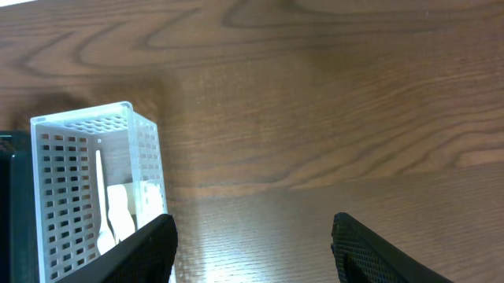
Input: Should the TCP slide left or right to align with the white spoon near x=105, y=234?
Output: left
